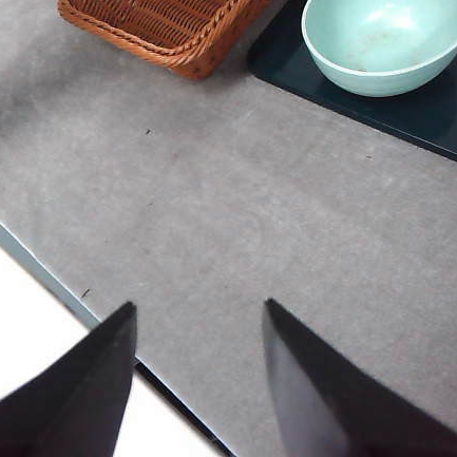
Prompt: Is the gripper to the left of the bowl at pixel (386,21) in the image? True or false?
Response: True.

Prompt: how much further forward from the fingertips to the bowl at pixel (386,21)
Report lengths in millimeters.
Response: 324

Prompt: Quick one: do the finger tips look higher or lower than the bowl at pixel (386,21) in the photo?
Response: Lower.

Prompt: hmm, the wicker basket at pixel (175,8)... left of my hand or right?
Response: left

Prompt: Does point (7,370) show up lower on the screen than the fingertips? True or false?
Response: True.

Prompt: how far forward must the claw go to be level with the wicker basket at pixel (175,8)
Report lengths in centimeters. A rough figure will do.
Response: 43

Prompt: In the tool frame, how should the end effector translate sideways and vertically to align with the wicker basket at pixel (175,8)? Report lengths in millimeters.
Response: left: 22, up: 80

